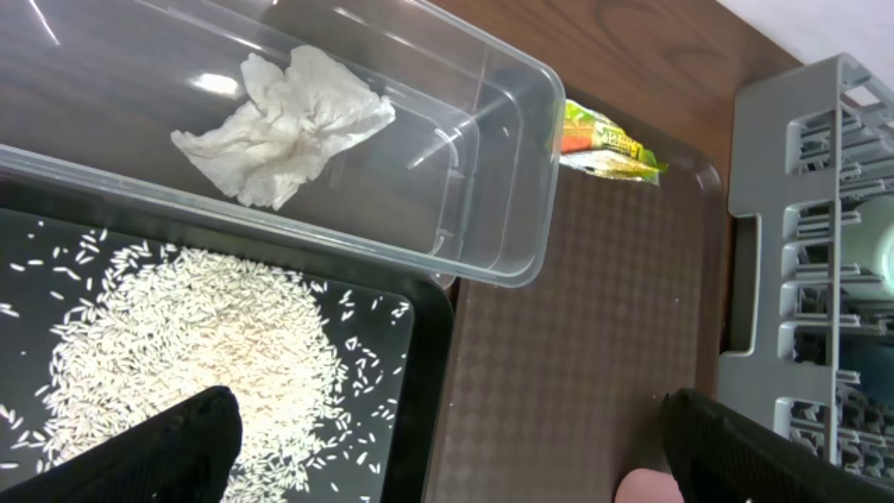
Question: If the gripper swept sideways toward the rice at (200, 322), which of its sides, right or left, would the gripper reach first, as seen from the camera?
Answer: right

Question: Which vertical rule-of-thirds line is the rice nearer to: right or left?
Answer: left

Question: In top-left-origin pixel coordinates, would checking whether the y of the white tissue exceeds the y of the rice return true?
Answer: no

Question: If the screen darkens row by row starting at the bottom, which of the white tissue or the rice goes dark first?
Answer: the rice

